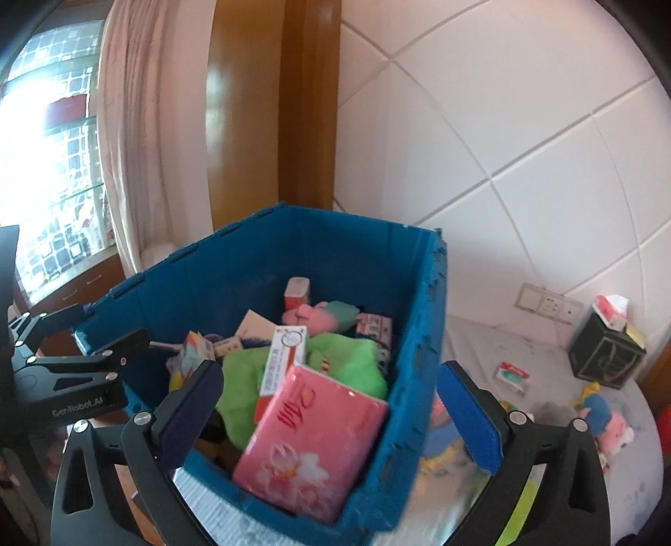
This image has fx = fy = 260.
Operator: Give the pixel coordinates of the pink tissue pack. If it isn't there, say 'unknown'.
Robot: (310,441)
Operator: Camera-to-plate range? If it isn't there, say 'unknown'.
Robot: unknown
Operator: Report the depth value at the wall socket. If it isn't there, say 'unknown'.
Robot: 590 millimetres
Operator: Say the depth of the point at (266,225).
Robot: 576 millimetres
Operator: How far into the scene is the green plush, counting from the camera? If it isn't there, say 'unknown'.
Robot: 294 millimetres
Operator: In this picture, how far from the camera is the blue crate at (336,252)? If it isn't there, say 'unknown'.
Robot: 650 millimetres
